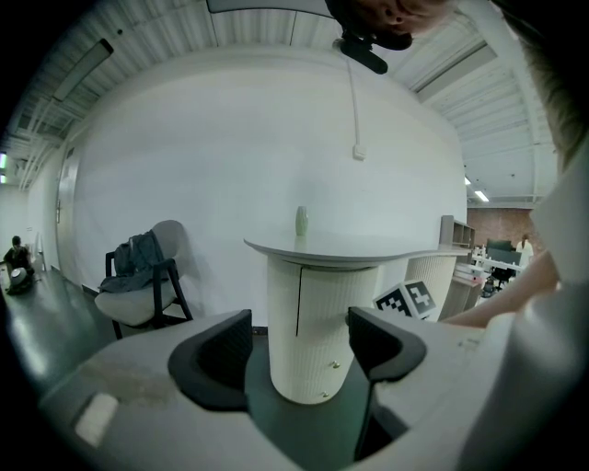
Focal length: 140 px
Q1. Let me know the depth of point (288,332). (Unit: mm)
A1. 359 mm

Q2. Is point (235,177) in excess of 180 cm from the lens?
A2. Nope

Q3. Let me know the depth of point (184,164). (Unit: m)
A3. 0.660 m

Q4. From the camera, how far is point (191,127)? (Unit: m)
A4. 0.633 m

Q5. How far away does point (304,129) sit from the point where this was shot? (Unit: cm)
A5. 75.0 cm

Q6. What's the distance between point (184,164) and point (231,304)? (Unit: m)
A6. 0.939 m

